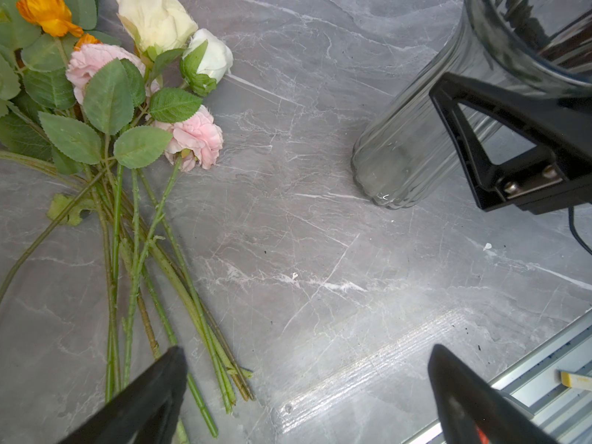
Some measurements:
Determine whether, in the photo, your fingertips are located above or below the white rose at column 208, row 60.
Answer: below
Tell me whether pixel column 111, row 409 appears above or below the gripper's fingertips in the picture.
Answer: below
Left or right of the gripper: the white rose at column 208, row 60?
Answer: left
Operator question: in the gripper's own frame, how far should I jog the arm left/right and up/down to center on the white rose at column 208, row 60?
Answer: left by 11.4 centimetres; up by 10.9 centimetres
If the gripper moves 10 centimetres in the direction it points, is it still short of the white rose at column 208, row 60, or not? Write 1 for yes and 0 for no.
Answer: 1
